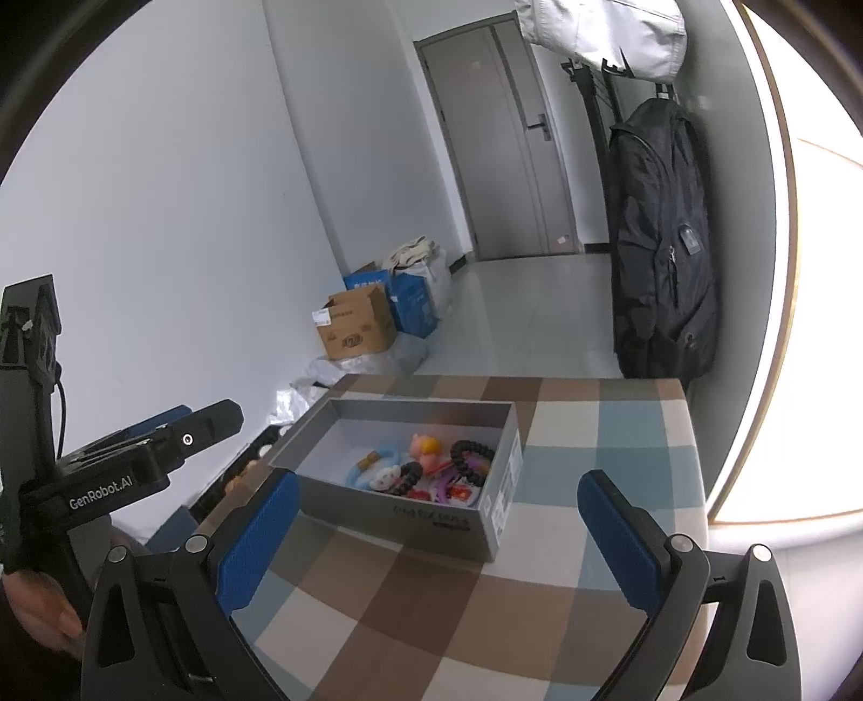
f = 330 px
Seen from the wrist camera, is moving the black backpack at (663, 286) toward the box at (355, 324) a move to the right or to the left?
left
To reach the box at (355, 324), which is stationary, would the black backpack at (663, 286) move closer to the camera or farther from the camera?
farther
Is the box at (355, 324) too wide for the robot's fingers, which open to 0.1 m? Return a boolean.
true
